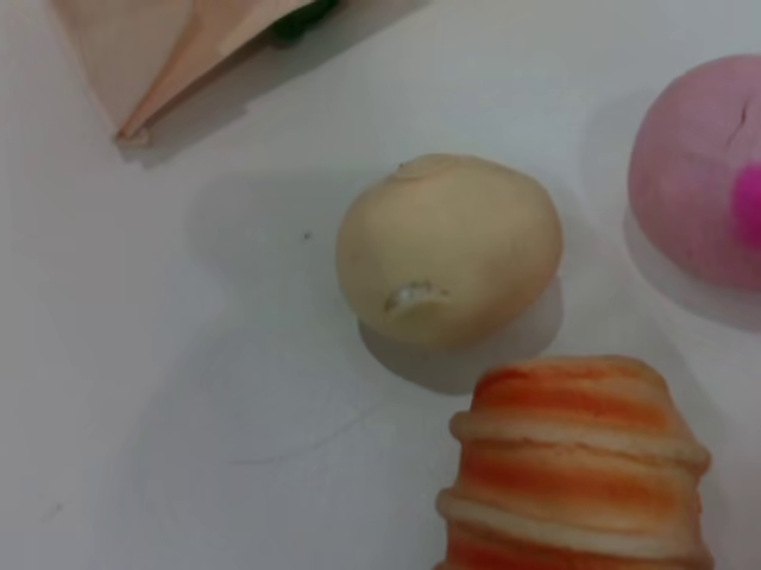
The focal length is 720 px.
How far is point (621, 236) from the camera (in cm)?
22.1
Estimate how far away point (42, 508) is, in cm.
20.8
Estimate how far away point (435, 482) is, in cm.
20.0
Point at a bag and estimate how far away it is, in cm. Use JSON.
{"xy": [155, 54], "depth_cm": 25.2}
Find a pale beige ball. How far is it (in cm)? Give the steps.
Location: (448, 251)
Opposite edges: (348, 298), (550, 197)
Span in the image = sqrt((550 - 348)**2 + (298 - 197)**2) = 226 px
True span ~ 6.0 cm
Distance from the camera = focal length * true span / span in the image = 720 * 6.0 / 226 = 19.1 cm
